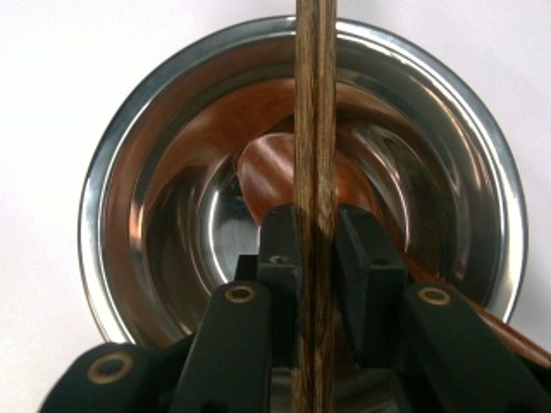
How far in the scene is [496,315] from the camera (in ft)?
0.346

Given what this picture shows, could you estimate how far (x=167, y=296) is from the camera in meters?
0.131

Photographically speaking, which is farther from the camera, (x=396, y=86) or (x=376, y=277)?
(x=396, y=86)

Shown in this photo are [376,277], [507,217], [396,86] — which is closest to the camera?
[376,277]

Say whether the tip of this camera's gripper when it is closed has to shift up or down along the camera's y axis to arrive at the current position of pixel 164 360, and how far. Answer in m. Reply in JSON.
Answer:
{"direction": "down", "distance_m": 0.020}

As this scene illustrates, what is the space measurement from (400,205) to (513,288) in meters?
0.053

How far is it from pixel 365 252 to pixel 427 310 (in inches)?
0.68

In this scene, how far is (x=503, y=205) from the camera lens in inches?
4.42

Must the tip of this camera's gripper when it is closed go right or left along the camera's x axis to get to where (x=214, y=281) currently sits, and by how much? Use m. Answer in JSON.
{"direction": "left", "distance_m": 0.035}

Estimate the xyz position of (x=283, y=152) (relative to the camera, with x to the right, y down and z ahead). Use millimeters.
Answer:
(3, -22, 153)

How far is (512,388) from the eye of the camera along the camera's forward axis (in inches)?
1.88

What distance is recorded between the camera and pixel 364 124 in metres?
0.146

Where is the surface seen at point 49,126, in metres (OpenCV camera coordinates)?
(-0.111, -0.039, 0.183)

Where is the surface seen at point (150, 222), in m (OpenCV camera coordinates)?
(-0.045, 0.006, 0.135)

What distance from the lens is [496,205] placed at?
0.371 feet

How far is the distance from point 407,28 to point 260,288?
0.168m

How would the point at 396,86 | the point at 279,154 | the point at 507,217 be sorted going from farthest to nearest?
the point at 279,154 → the point at 396,86 → the point at 507,217

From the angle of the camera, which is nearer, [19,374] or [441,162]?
[441,162]

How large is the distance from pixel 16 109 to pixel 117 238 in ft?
0.382

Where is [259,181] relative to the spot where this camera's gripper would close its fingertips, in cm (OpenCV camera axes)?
(-1.6, -1.7, 4.0)

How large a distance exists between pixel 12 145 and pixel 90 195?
0.315 ft

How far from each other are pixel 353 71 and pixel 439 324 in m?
0.101

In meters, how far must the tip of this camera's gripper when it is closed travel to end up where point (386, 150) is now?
0.056

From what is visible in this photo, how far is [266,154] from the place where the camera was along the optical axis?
0.154m

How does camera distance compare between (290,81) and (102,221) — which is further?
(290,81)

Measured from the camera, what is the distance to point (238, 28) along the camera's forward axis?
13.1 centimetres

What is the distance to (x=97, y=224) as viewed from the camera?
11.9 centimetres
